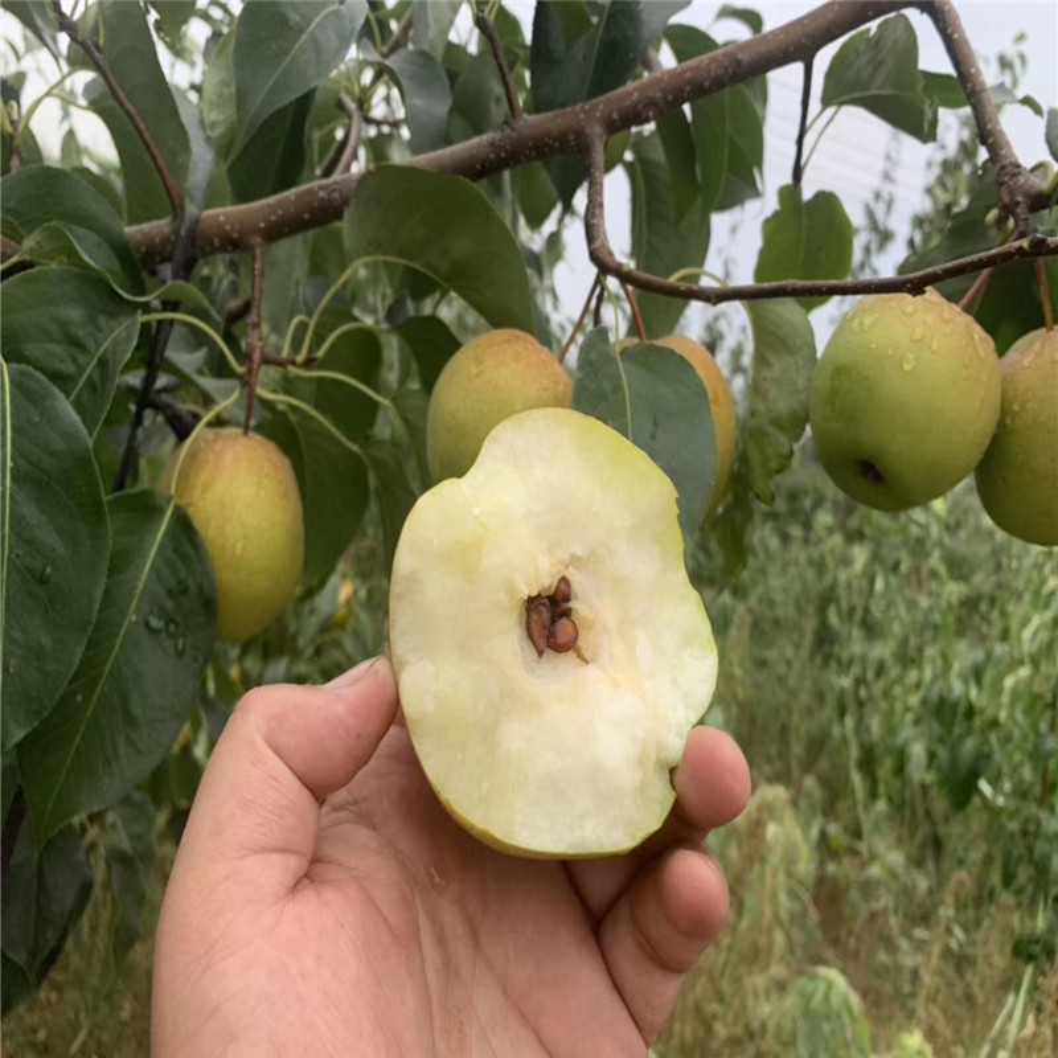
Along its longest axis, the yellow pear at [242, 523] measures 6cm.
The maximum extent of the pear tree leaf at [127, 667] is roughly 10cm.
